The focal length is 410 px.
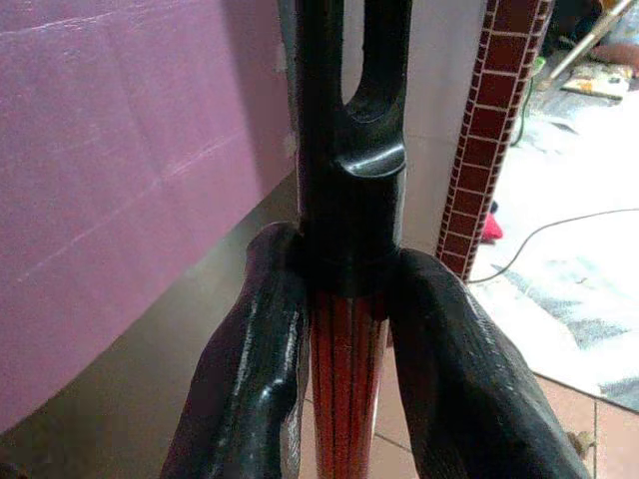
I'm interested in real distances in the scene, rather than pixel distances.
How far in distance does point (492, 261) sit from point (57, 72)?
1126 millimetres

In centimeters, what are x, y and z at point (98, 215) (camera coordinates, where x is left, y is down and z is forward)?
(22.1, -2.1, 39.8)

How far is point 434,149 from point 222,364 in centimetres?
71.7

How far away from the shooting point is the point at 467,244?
0.797m

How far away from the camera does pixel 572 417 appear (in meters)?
0.847

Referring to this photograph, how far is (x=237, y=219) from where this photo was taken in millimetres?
609

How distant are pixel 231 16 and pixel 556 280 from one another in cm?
105.4

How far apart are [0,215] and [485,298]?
3.420ft

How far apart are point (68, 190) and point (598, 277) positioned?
1.252 meters

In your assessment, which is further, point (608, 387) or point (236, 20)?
point (608, 387)

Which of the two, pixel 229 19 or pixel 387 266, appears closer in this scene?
pixel 387 266

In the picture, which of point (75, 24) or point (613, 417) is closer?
point (75, 24)

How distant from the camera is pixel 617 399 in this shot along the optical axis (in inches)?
34.26

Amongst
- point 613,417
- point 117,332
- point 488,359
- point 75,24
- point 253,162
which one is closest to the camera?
point 488,359

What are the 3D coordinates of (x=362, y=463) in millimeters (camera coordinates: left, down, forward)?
(-13, 72, 127)

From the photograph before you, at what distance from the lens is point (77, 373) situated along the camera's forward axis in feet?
1.377

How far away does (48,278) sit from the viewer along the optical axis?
14.47 inches

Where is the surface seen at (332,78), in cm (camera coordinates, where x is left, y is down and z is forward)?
(-0.2, -2.5, 6.4)

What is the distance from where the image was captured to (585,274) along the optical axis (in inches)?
44.39

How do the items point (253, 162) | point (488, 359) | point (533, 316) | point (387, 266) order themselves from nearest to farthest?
1. point (488, 359)
2. point (387, 266)
3. point (253, 162)
4. point (533, 316)

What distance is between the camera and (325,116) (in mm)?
66

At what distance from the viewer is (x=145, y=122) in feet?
1.387

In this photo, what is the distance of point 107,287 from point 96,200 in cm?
9.6
